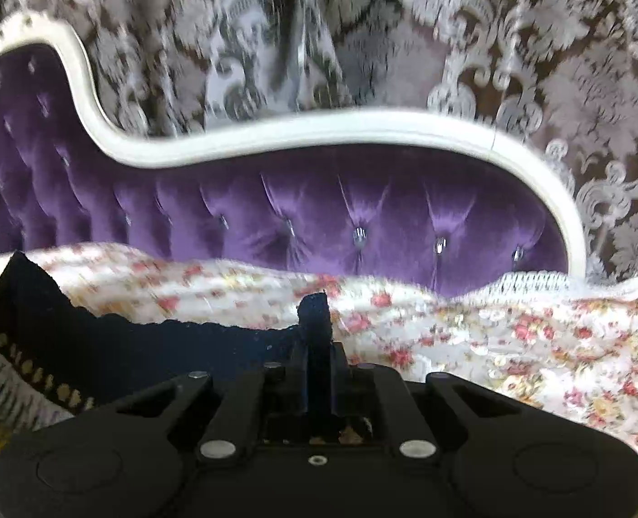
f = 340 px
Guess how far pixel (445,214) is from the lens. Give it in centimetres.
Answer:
36 centimetres
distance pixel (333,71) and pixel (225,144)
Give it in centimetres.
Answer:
18 centimetres
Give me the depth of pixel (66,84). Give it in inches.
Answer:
17 inches
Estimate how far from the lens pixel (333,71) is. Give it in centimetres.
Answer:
31 centimetres
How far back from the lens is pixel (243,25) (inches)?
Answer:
13 inches
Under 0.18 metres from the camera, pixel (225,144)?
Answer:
no
